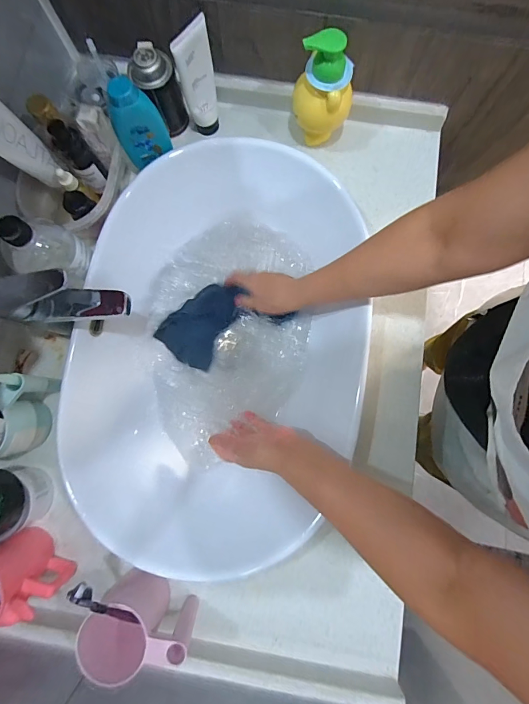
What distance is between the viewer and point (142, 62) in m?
0.460

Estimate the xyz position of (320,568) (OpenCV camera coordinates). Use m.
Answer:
(0.074, 0.285, 0.511)

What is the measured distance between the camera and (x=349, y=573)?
51.5 cm

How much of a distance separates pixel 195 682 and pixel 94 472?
0.866 feet

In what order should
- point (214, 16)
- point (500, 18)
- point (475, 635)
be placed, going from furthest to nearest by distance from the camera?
point (214, 16), point (500, 18), point (475, 635)

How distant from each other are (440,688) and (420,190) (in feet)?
2.221

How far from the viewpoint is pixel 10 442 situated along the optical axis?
444mm

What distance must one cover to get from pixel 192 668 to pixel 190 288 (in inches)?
19.51

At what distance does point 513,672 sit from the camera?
256 mm

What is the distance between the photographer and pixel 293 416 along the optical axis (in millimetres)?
556

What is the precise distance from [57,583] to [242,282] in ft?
1.481

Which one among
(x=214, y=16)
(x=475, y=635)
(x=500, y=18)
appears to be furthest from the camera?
(x=214, y=16)

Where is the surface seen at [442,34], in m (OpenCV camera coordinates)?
(0.222, -0.397, 0.425)

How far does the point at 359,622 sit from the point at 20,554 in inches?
17.20

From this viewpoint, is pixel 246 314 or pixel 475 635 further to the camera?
pixel 246 314

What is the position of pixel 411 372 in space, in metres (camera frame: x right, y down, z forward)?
(0.215, 0.027, 0.541)

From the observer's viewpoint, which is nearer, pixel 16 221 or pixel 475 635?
pixel 475 635

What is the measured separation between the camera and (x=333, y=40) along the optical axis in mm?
405

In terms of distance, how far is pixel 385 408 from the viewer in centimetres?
53.3

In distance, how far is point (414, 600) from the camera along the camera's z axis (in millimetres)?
323

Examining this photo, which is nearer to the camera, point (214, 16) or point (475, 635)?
point (475, 635)

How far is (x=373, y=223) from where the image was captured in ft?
1.829

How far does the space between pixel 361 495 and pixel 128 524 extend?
0.940ft
